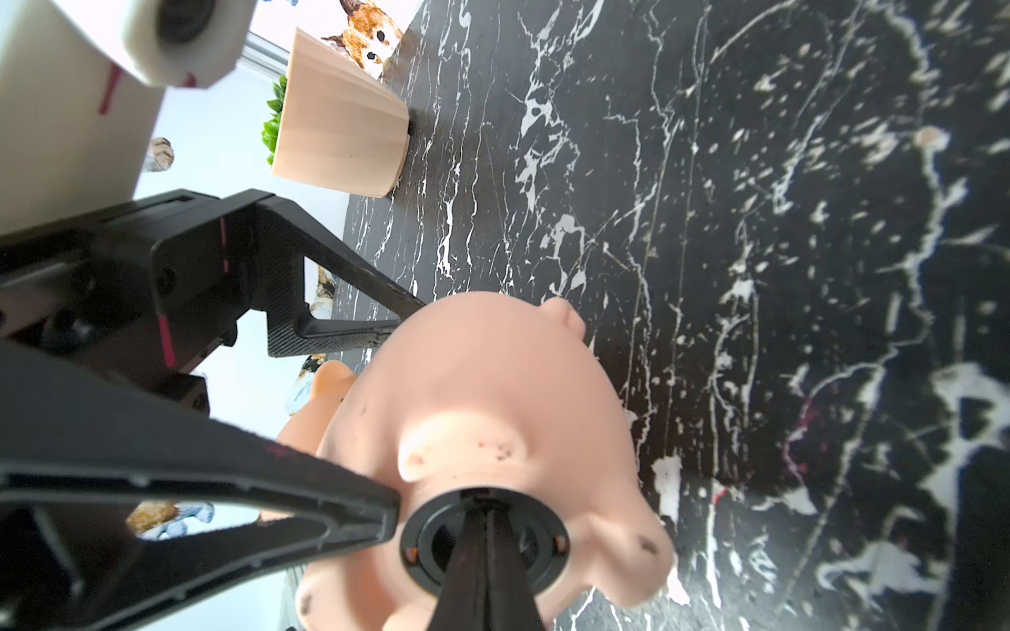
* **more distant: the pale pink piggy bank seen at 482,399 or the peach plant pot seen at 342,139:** the peach plant pot
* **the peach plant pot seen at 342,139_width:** 0.119 metres
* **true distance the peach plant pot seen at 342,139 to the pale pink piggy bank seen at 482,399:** 0.355 metres
